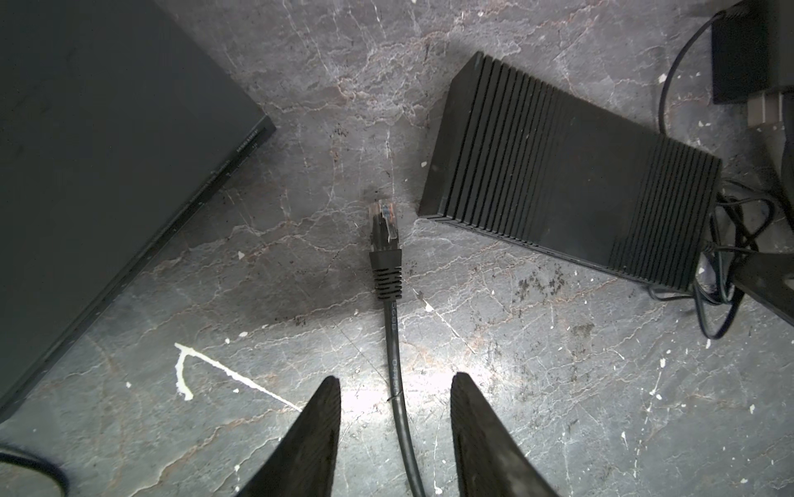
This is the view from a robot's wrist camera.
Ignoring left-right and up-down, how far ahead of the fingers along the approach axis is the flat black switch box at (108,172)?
35 mm
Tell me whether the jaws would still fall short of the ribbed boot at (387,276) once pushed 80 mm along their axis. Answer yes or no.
No
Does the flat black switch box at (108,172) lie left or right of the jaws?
Left
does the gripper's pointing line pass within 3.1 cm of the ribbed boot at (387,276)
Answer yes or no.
Yes
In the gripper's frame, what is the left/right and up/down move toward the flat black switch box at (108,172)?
Left 99 mm, up 63 mm
